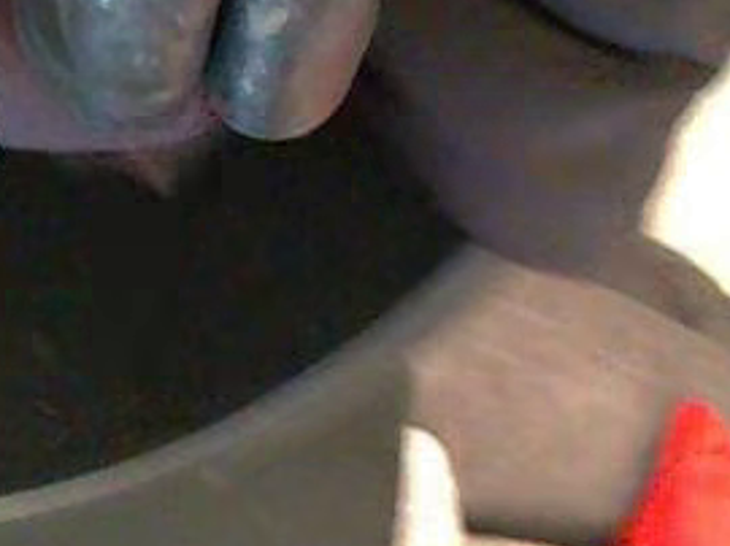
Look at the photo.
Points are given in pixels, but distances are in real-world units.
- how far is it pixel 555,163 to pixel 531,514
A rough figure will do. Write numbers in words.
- five hundred twelve millimetres
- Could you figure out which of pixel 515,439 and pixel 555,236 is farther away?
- pixel 515,439
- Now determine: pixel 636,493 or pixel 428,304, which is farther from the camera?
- pixel 636,493
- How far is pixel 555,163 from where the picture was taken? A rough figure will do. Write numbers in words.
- one hundred sixty-six millimetres
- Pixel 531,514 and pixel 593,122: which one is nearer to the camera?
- pixel 593,122
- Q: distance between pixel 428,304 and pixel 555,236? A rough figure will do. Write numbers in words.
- twenty-three millimetres
